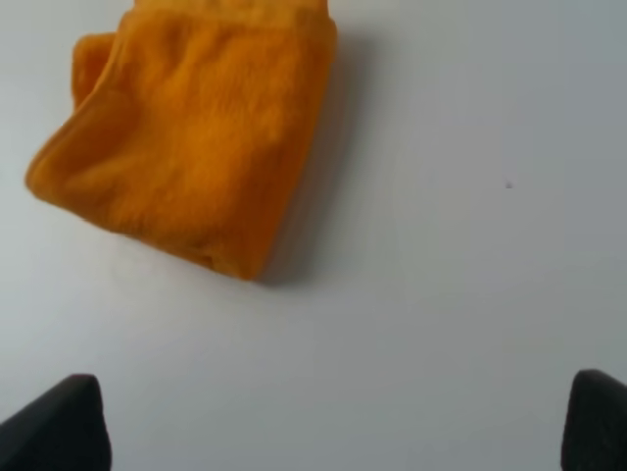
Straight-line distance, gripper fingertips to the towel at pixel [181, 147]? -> ~0.294 meters
